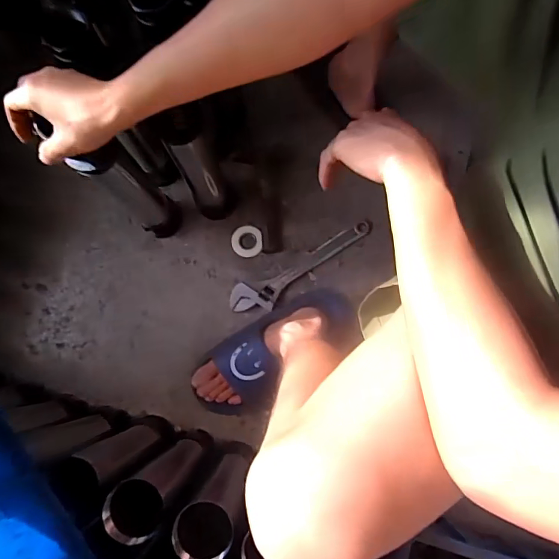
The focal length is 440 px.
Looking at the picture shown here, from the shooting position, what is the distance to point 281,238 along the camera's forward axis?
0.815m

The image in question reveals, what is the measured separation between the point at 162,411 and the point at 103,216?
37.5 centimetres

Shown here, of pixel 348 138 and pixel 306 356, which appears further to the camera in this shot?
pixel 306 356

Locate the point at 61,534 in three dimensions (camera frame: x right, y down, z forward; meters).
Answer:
(-0.217, 0.254, 0.452)

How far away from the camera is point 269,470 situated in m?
0.302

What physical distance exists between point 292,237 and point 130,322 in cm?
33.3

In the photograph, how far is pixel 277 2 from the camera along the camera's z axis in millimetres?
323

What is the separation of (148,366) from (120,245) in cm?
23.1

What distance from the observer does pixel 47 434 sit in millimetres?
571

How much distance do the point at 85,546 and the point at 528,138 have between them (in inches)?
24.12

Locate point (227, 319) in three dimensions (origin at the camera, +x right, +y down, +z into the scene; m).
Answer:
(-0.093, 0.073, 0.799)

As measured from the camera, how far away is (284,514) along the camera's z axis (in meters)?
0.277

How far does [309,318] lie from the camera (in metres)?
0.721

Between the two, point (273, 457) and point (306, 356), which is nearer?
point (273, 457)

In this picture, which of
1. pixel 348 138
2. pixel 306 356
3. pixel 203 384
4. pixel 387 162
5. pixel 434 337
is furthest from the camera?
pixel 203 384

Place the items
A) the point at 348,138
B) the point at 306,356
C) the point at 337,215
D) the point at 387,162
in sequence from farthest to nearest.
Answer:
the point at 337,215 > the point at 306,356 > the point at 348,138 > the point at 387,162

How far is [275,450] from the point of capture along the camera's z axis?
0.996 feet

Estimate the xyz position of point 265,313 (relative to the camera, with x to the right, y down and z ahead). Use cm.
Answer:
(-2.6, 6.1, 79.6)

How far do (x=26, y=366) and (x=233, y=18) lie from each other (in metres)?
0.726

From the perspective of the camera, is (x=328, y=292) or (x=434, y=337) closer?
(x=434, y=337)

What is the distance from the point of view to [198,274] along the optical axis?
2.675 feet

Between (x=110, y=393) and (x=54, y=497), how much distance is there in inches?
12.26

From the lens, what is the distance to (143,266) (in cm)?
82.5
